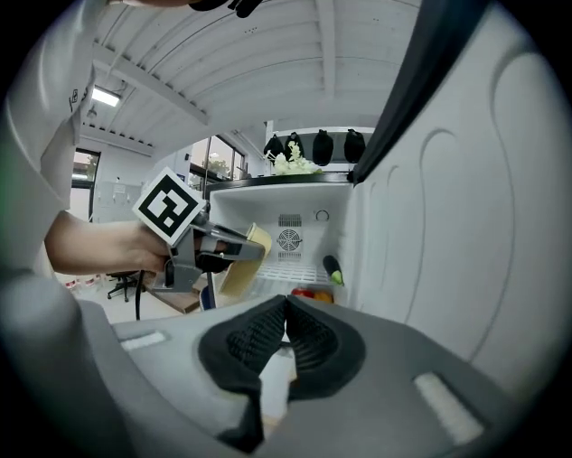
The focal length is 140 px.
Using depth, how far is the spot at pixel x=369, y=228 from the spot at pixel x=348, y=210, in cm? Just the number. 12.4
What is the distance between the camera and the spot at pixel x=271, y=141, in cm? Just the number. 91.9
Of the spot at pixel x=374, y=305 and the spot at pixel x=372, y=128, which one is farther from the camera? spot at pixel x=372, y=128
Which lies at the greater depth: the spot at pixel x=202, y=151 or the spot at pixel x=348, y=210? spot at pixel x=202, y=151
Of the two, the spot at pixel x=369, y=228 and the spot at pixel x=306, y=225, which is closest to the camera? spot at pixel x=369, y=228
